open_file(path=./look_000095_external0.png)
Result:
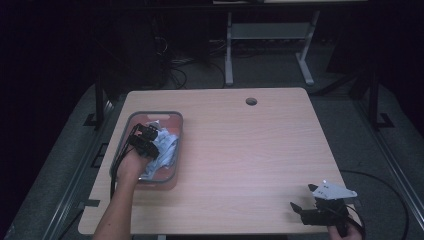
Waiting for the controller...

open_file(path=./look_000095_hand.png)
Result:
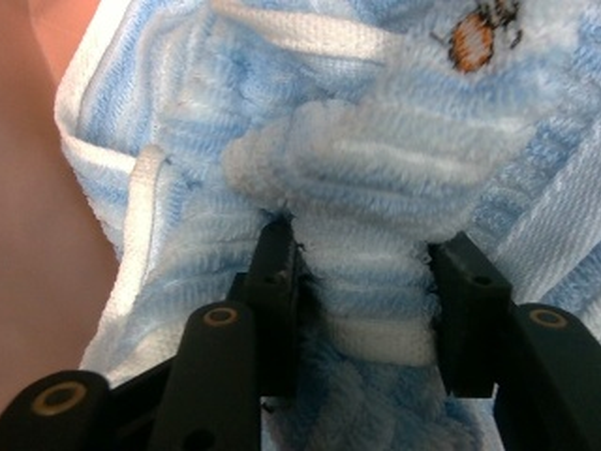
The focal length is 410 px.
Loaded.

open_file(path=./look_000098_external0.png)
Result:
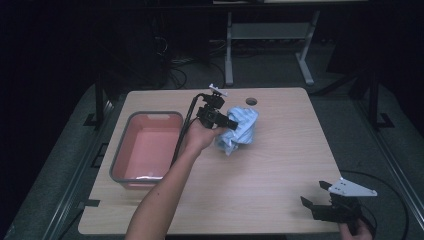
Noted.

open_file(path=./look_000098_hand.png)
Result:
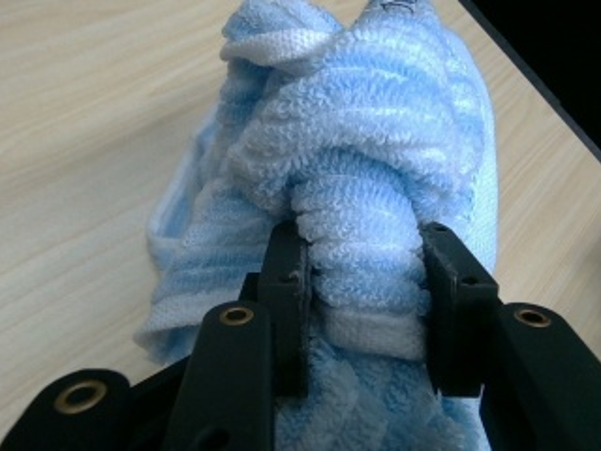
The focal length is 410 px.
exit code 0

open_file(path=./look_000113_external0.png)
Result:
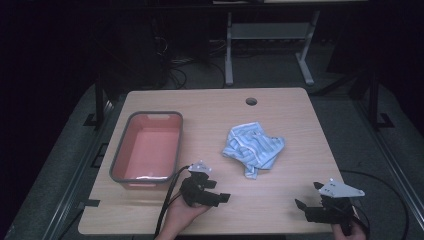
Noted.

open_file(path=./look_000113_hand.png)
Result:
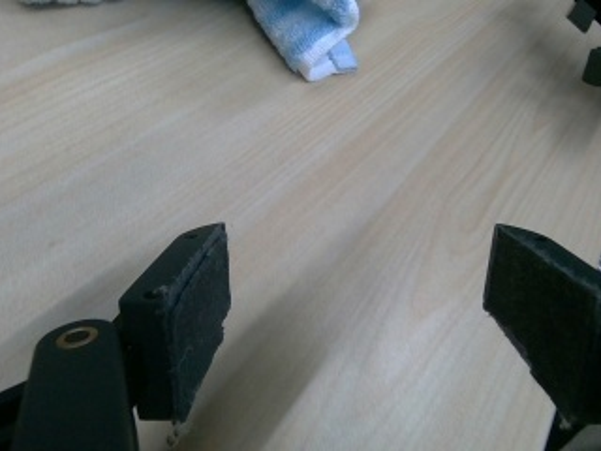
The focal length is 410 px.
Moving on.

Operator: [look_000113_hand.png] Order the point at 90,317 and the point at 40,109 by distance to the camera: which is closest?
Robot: The point at 90,317.
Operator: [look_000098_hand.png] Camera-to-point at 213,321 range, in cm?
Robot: Around 7.0 cm.
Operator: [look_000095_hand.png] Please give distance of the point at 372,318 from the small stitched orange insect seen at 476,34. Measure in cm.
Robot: 7.2 cm
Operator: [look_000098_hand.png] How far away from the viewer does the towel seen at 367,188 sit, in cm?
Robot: Estimated at 8.9 cm.
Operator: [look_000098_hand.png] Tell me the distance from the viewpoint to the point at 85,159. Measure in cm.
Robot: I'd estimate 23.6 cm.
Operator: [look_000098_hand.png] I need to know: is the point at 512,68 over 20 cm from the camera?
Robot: Yep
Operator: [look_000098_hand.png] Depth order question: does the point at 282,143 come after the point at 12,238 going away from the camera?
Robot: Nope
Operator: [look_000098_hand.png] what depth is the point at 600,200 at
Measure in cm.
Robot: The point at 600,200 sits about 35.5 cm away.
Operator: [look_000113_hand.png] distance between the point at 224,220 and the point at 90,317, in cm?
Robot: I get 5.0 cm.
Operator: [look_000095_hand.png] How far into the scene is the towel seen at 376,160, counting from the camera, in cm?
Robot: Approximately 8.2 cm.
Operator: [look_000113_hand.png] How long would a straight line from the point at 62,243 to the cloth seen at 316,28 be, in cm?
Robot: About 12.8 cm, straight-line.
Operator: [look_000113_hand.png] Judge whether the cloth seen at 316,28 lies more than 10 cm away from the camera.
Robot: Yep
